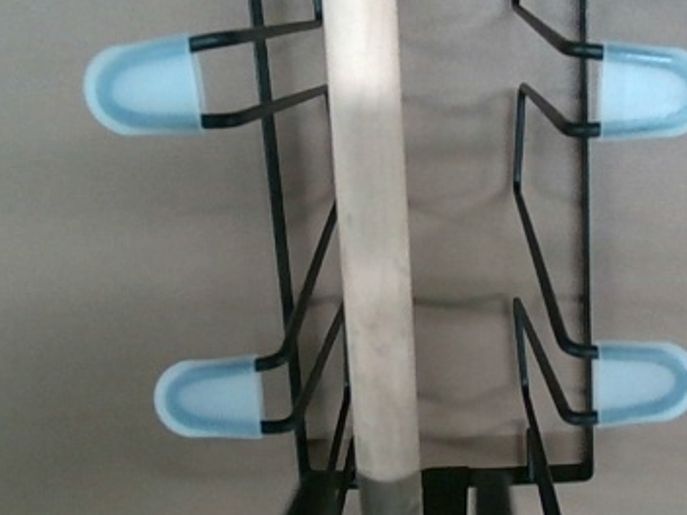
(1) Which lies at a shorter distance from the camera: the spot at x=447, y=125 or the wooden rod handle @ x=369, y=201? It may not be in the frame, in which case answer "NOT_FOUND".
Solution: the wooden rod handle @ x=369, y=201
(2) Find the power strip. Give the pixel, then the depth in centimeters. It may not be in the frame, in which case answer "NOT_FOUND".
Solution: NOT_FOUND
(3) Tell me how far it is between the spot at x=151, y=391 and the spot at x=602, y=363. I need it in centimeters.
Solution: 25.0 cm
